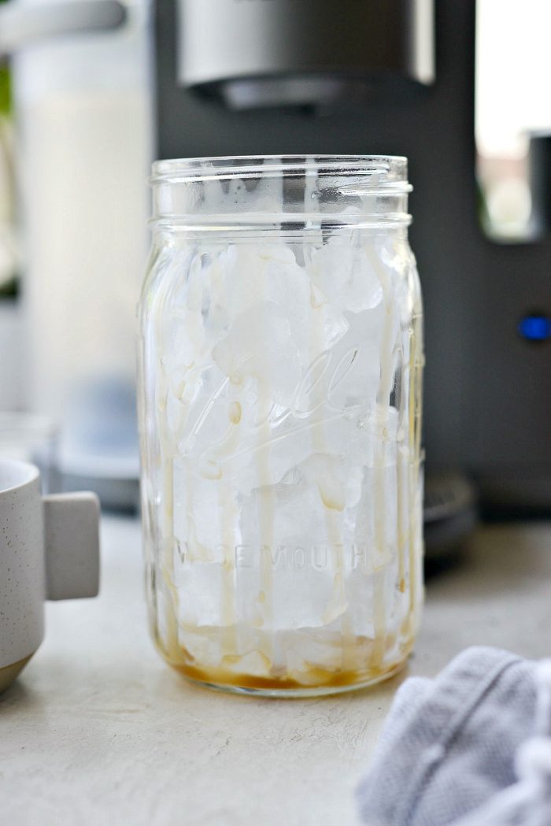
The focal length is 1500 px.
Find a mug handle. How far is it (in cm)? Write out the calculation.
Position in the image: (71, 545)
Endpoints: (71, 493), (71, 598)
Size in the image = 598 − 493 = 105 px
Real size ≈ 3.6 cm
Depth = focal length × real size / size in the image = 1500 × 3.6 / 105 = 51.4 cm
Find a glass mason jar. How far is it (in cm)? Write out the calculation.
Position in the image: (284, 424)
Endpoints: (280, 159), (284, 692)
Size in the image = √((284 − 280)² + (692 − 159)²) = 533 px
Real size ≈ 17.1 cm
Depth = focal length × real size / size in the image = 1500 × 17.1 / 533 = 48.1 cm
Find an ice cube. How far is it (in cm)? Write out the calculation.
Position in the image: (345, 275)
Endpoints: (319, 248), (373, 306)
Size in the image = √((373 − 319)² + (306 − 248)²) = 79 px
Real size ≈ 2.6 cm
Depth = focal length × real size / size in the image = 1500 × 2.6 / 79 = 49.4 cm
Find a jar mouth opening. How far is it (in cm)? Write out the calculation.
Position in the image: (288, 167)
Endpoints: (152, 167), (404, 172)
Size in the image = √((404 − 152)² + (172 − 167)²) = 252 px
Real size ≈ 8.1 cm
Depth = focal length × real size / size in the image = 1500 × 8.1 / 252 = 48.2 cm
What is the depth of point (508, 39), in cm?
63.2
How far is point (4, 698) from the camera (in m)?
0.49
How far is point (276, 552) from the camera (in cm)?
47.9
